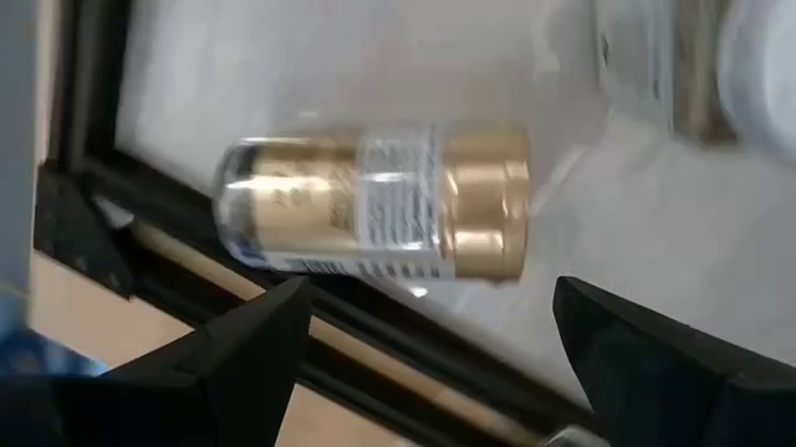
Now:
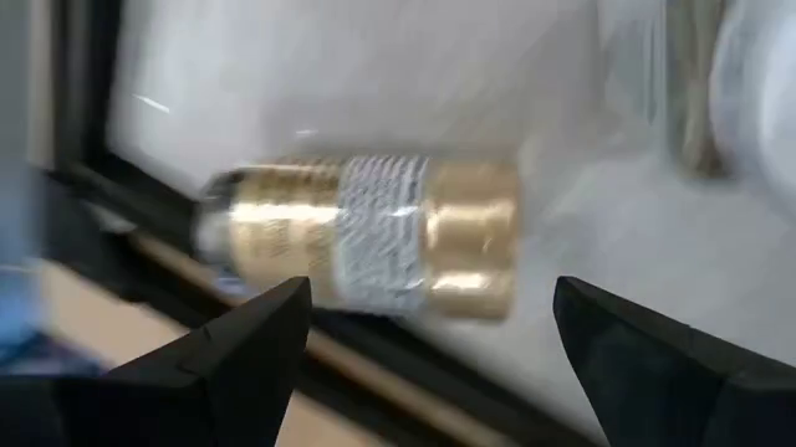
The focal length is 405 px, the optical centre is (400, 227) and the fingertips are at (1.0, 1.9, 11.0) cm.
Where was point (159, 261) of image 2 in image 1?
[164, 253]
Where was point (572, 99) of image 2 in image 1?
[570, 84]
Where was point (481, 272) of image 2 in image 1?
[498, 231]
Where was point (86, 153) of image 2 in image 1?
[92, 147]
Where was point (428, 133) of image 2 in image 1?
[428, 112]
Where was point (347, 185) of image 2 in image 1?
[365, 149]
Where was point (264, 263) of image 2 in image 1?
[285, 231]
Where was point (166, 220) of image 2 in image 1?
[171, 208]
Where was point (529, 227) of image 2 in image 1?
[534, 198]
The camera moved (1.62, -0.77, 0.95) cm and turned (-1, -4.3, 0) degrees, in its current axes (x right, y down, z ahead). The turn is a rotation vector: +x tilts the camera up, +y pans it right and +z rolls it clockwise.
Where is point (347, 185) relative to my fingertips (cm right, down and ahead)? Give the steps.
Same point in image 1: (365, 149)
Lens distortion: small
With the camera's turn undone = (365, 149) rotated by (1, 4.3, 0) degrees = (395, 142)
Parallax in x = 395 − 347 = 48 px
Pixels from centre = 395 − 400 = -5 px
Depth = (focal length × move right − pixels from centre × move ahead) ÷ parallax = (405 × 1.62 − (-5) × 0.95) ÷ 48 = (656.1 − (-4.75)) ÷ 48 = 660.85 ÷ 48 = 13.8 cm
Right of the camera = (x − centre x) × depth ÷ focal length = (347 − 400) × 13.8 ÷ 405 = -1.8 cm
Down from the camera = (y − centre y) × depth ÷ focal length = (185 − 227) × 13.8 ÷ 405 = -1.4 cm
From the fingertips = (right, down, depth) − fingertips = (-1.8, -1.4, 13.8) − (1.0, 1.9, 11.0) = (-2.8, -3.3, 2.8) cm
Would the fingertips close on that exact spot? no
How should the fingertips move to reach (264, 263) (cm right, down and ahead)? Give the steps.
Same point in image 1: (285, 231)
Lens distortion: small
With the camera's turn undone = (285, 231) rotated by (1, 4.3, 0) degrees = (317, 224)
Parallax in x = 317 − 264 = 53 px
Pixels from centre = 317 − 400 = -83 px
Depth = (focal length × move right − pixels from centre × move ahead) ÷ parallax = (405 × 1.62 − (-83) × 0.95) ÷ 53 = (656.1 − (-78.85)) ÷ 53 = 734.95 ÷ 53 = 13.9 cm
Right of the camera = (x − centre x) × depth ÷ focal length = (264 − 400) × 13.9 ÷ 405 = -4.7 cm
Down from the camera = (y − centre y) × depth ÷ focal length = (263 − 227) × 13.9 ÷ 405 = 1.2 cm
From the fingertips = (right, down, depth) − fingertips = (-4.7, 1.2, 13.9) − (1.0, 1.9, 11.0) = (-5.7, -0.7, 2.9) cm
Would the fingertips close on that exact spot? no
